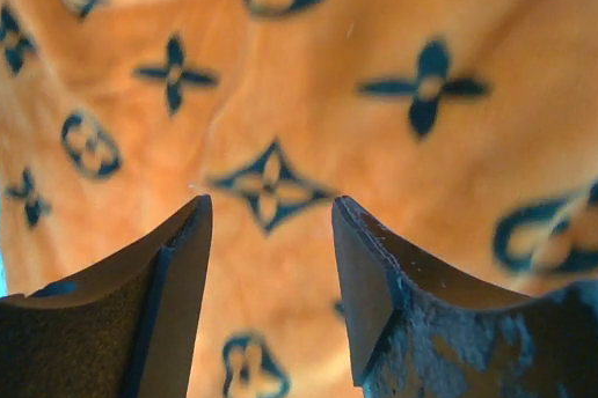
(1) From the tips of the fingers, how far forward along the approach axis is the orange fabric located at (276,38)?
Solution: Counting only the direction the gripper points, the orange fabric is ahead of the jaw tips by 12.5 centimetres.
(2) Sideways move to line up with the orange fabric, please.
Solution: I need to move sideways to line up with the orange fabric, and the move is 0.2 centimetres to the right.
